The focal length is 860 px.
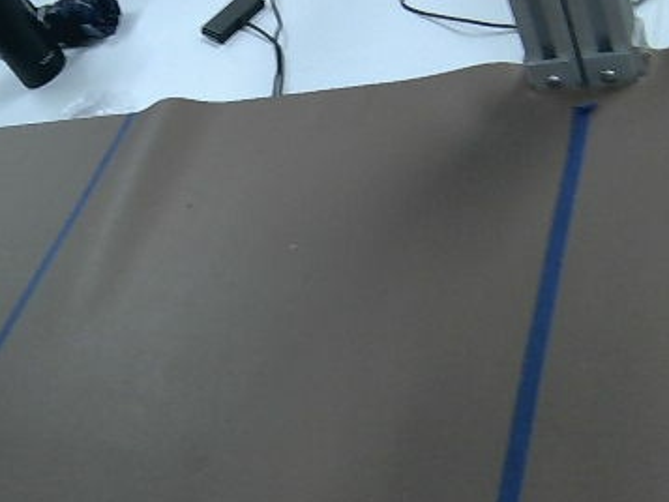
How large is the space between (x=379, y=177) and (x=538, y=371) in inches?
7.47

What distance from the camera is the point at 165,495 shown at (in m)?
0.489

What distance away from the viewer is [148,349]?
56.9 centimetres

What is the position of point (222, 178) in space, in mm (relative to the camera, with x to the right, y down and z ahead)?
(-86, -55, 654)

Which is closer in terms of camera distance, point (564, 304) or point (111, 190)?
point (564, 304)

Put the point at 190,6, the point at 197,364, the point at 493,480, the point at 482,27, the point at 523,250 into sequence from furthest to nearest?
the point at 190,6 > the point at 482,27 > the point at 197,364 > the point at 523,250 > the point at 493,480

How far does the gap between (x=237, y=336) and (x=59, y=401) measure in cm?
13.6

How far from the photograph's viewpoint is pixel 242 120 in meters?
0.691

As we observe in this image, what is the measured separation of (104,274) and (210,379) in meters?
0.158

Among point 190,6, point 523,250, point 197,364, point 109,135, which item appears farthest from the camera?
point 190,6

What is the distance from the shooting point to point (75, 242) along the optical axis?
26.74 inches

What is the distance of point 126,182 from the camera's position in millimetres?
705

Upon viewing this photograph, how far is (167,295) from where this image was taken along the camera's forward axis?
0.595 meters

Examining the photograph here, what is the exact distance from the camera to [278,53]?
934 mm

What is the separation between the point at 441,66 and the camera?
815 mm

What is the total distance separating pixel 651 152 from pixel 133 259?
35.6 centimetres

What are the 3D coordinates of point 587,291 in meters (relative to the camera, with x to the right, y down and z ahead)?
(0.131, 0.021, 0.470)

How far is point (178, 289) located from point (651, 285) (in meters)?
0.300

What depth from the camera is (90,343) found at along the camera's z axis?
0.596 m

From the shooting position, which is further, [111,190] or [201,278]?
[111,190]

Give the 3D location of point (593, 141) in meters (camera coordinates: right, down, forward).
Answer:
(0.152, -0.065, 0.533)

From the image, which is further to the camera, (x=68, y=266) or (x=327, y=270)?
(x=68, y=266)

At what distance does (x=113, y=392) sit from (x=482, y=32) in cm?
48.5
